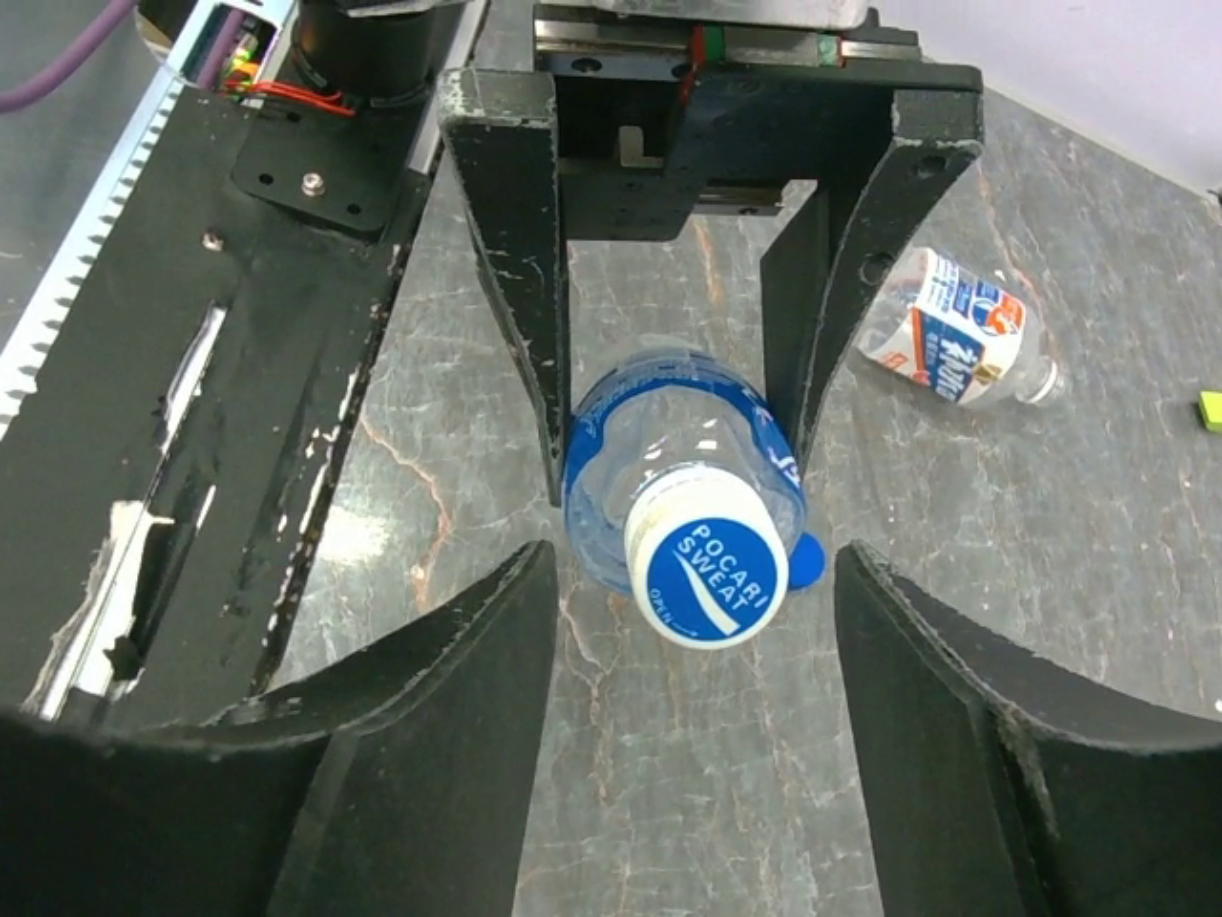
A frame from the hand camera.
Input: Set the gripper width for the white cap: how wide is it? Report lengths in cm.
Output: 2.8 centimeters.
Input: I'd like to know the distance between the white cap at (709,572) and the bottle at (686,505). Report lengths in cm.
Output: 1.3 centimeters.
